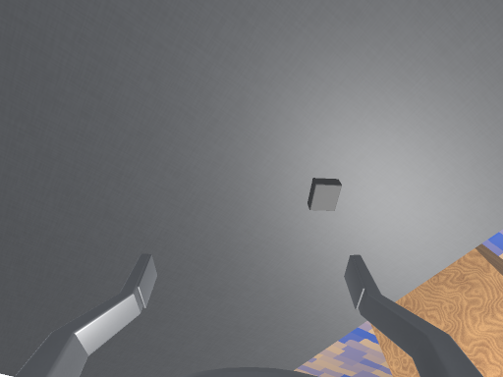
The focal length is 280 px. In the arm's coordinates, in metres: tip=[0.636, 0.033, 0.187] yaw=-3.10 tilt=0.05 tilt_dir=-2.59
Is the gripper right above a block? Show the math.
Block: pixel (324, 194)
Where the gripper would land: (246, 167)
Gap right in the image ≈ 0.068 m
Gap up in the image ≈ -0.022 m
Image right, in the arm's axes = (cos(yaw), sin(yaw)) = (cos(-3.10), sin(-3.10)) = (-0.999, -0.042)
Image up, in the arm's axes = (-sin(yaw), cos(yaw)) = (0.042, -0.999)
Move = gap right × image right + gap up × image up = 0.068 × (-0.999, -0.042) + (-0.022) × (0.042, -0.999) = (-0.069, 0.019) m
Target = tip + move = (0.636, 0.033) + (-0.069, 0.019) = (0.567, 0.052) m
Length of the move = √((-0.069)² + 0.019²) = 0.072 m
Lined up (within 0.02 m)? 0.072 ≥ 0.02, so no
